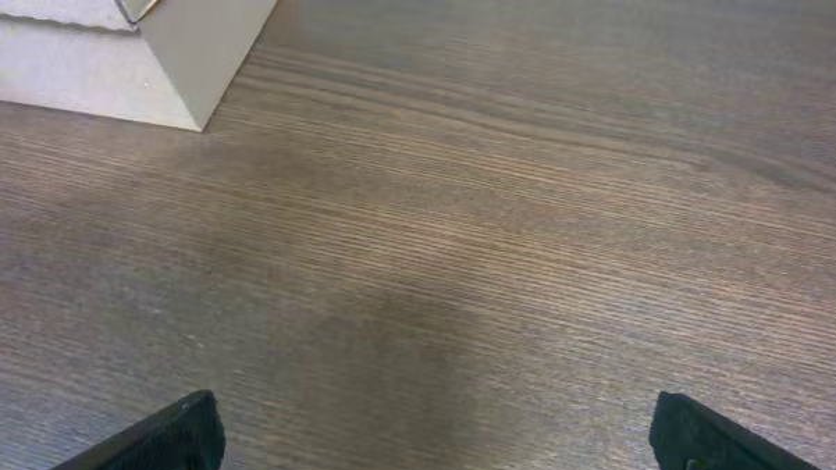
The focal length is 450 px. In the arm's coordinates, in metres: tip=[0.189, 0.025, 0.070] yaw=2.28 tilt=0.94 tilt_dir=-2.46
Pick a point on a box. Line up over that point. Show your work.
Box: pixel (131, 60)
Where the gripper would land: (433, 451)
Offset right in the picture: about -0.140 m
Offset up in the picture: about 0.157 m
Picture right, in the arm's axes = (cos(yaw), sin(yaw)) = (cos(2.28), sin(2.28)) = (-0.651, 0.759)
Picture up, in the arm's axes = (-sin(yaw), cos(yaw)) = (-0.759, -0.651)
Move = offset right * picture right + offset up * picture up = -0.140 * (-0.651, 0.759) + 0.157 * (-0.759, -0.651) = (-0.028, -0.208) m
Target = tip + move = (0.189, 0.025) + (-0.028, -0.208) = (0.161, -0.183) m
Length of the move = sqrt((-0.028)^2 + (-0.208)^2) = 0.210 m
Lined up before moving (within 0.02 m)? 0.210 >= 0.02, so no
